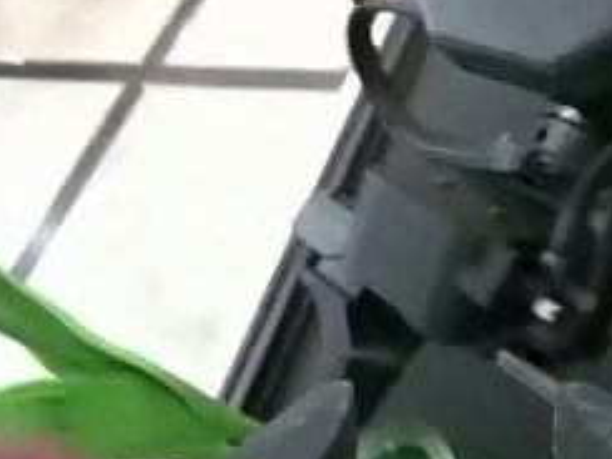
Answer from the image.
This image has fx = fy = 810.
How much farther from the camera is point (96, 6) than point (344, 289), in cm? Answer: around 224.7 centimetres
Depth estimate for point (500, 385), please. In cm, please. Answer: around 43.2 centimetres
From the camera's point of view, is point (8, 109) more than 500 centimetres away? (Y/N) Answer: N
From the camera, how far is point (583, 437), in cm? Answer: around 8.9 centimetres
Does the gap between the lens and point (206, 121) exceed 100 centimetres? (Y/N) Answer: Y
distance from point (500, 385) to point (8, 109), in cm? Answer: around 221.3 centimetres
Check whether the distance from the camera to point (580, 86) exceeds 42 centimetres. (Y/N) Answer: N
